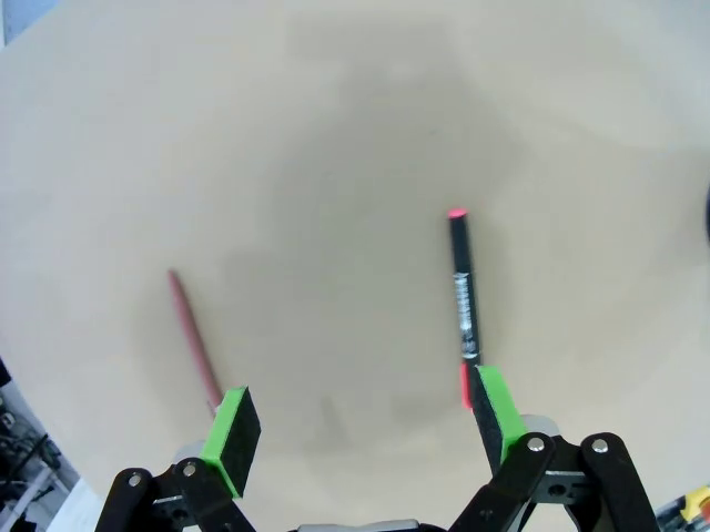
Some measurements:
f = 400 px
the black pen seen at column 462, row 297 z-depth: 21.7 centimetres
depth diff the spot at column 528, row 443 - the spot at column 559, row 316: -13.5 centimetres
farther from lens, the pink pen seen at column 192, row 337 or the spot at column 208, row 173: the pink pen seen at column 192, row 337
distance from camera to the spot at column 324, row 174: 20.3 centimetres
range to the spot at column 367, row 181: 20.3 centimetres
